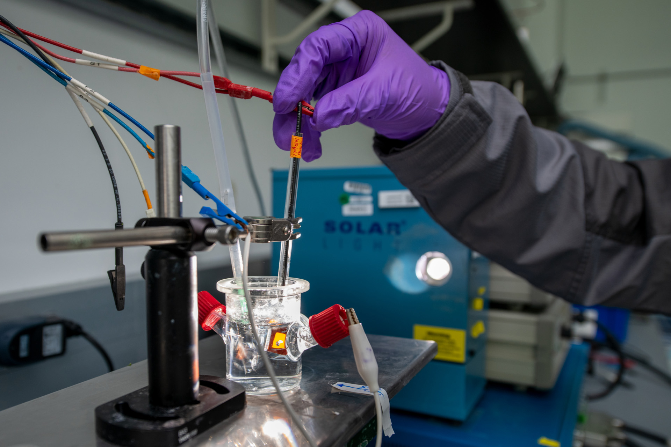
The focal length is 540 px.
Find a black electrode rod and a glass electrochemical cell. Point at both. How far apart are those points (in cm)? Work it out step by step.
Black electrode rod: pixel (290, 203), depth ≈ 40.1 cm
Glass electrochemical cell: pixel (270, 330), depth ≈ 36.8 cm
Difference across the image ≈ 8.8 cm
Depth difference = 40.1 − 36.8 = 3.3 cm
Distance = √(difference across the image² + depth difference²) = √(8.8² + 3.3²) = 9.4 cm
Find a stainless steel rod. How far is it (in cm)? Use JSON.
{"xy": [113, 238], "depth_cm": 25.8}
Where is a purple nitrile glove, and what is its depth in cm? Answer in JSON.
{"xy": [358, 84], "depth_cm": 43.8}
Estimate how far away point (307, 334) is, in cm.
37.4
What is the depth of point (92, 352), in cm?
52.2
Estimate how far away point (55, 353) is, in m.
0.492
